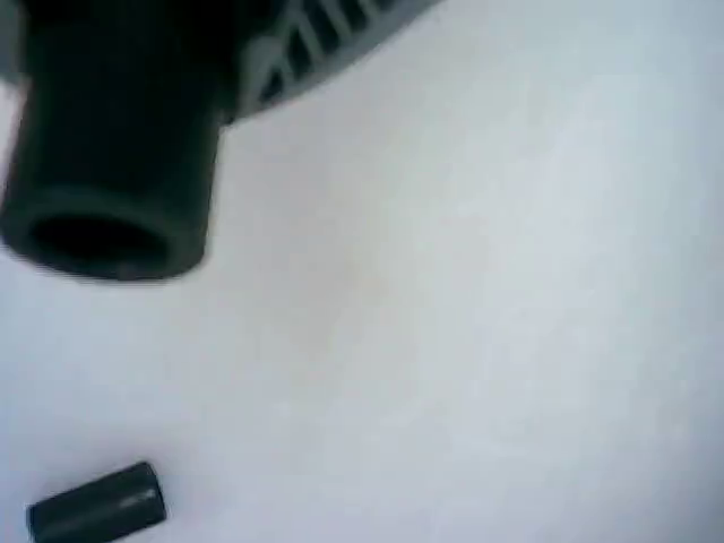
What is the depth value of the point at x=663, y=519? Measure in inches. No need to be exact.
9
